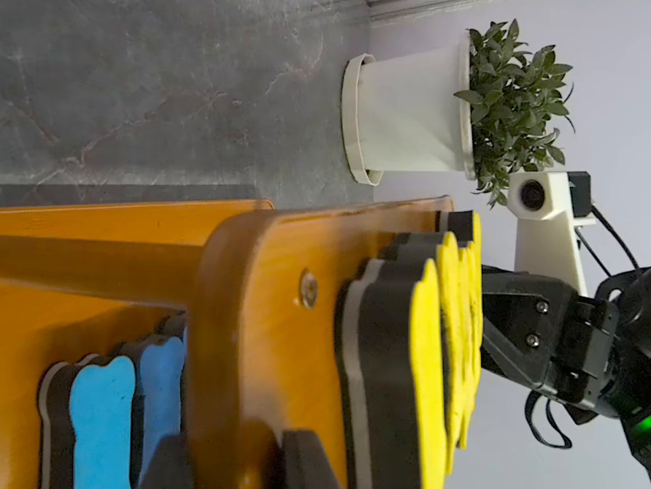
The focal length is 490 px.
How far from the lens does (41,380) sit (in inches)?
7.35

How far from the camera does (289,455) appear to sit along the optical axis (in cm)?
8.6

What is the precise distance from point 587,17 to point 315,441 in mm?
797

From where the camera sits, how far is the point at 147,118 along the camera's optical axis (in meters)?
0.261

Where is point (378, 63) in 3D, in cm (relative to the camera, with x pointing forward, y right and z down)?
(62.0, 6.3, -21.3)

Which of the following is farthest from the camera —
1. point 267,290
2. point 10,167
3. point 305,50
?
point 305,50

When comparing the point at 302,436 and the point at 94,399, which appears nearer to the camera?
the point at 302,436

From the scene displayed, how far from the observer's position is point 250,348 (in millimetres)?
78

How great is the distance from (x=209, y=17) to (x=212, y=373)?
30.1cm

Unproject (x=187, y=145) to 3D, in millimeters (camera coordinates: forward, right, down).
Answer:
(300, -88, -59)

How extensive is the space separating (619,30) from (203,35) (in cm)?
63.1

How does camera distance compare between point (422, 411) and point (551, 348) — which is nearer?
point (422, 411)

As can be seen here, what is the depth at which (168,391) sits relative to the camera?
0.747 ft

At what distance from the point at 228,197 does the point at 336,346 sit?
0.248 m

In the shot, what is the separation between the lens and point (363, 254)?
0.462 ft

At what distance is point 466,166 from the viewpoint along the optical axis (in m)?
0.591

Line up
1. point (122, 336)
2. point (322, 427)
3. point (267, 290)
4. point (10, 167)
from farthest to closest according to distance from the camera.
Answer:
1. point (122, 336)
2. point (10, 167)
3. point (322, 427)
4. point (267, 290)

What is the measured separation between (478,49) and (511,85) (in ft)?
0.179

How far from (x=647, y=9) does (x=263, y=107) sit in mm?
584

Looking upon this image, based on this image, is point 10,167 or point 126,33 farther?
point 126,33

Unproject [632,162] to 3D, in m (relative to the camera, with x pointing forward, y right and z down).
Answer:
(0.728, 0.388, -0.106)

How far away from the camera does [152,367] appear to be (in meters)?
0.217

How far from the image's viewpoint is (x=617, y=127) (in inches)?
28.72
